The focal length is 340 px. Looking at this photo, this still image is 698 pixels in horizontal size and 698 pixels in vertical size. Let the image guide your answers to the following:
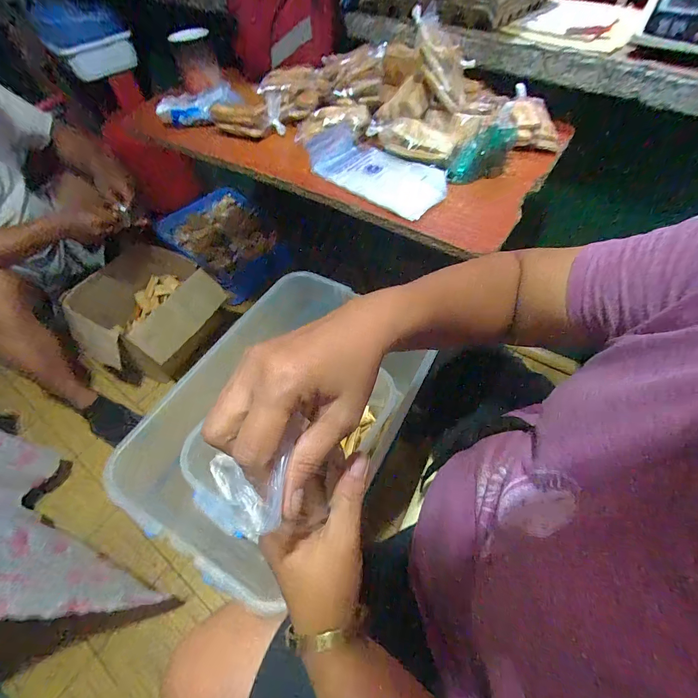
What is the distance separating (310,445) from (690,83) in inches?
29.06

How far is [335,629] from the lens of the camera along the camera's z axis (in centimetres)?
21.2

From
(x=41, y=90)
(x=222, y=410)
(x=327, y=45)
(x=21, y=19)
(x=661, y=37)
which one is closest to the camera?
(x=222, y=410)

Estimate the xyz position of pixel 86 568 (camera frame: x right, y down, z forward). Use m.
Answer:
(-0.516, 0.432, 0.676)

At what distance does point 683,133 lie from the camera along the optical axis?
1.707 ft

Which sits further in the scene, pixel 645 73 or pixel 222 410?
pixel 645 73

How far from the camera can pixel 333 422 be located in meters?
0.19

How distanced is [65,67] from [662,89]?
1.76 meters

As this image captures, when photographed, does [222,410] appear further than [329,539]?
No

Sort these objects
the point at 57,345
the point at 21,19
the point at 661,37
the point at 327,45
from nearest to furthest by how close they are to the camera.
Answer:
the point at 661,37 < the point at 327,45 < the point at 57,345 < the point at 21,19

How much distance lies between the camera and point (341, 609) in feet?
0.71

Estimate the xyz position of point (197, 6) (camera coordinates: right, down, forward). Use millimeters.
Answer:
(-408, -922, 927)

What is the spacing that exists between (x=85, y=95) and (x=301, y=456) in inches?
72.20

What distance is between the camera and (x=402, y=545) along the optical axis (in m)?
0.46

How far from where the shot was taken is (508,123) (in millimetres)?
548

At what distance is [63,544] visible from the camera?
719 mm

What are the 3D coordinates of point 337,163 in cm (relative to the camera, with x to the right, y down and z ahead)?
(-1.8, -29.5, 54.8)

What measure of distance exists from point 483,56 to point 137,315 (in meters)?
1.19

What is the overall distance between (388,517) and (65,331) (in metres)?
1.01

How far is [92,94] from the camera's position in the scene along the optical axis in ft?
4.35

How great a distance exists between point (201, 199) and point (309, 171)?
4.012 feet

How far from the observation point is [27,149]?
0.94 m

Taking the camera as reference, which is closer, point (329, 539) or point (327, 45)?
point (329, 539)
